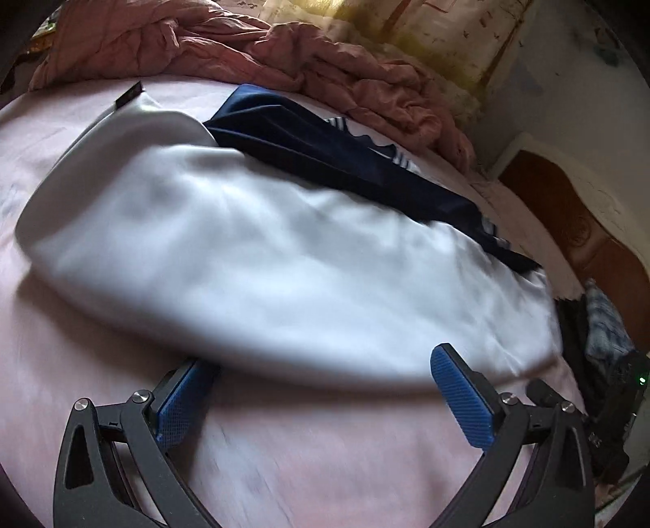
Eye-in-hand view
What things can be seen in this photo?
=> A white and navy garment, a bed with a pale pink sheet, a bunched pink cover, a curtain, a brown wooden headboard, some dark and plaid fabric, and two gripper jaws with blue pads are in view.
What's the distance to the surface at (424, 368) from the camera position?
=> 13.5 cm
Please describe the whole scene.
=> A white and navy garment lies folded on a bed covered with a pale pink sheet, with a crumpled pink cover behind it. A patterned yellowish curtain hangs at the back, and a brown wooden headboard stands on the right by a pale wall. Two dark gripper jaws with blue pads reach in from the bottom of the view.
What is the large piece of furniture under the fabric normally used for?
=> It is normally used for sleeping or resting.
Compared with the bed at (284, 447), is the white garment at (252, 260) farther from the camera? (yes/no)
=> yes
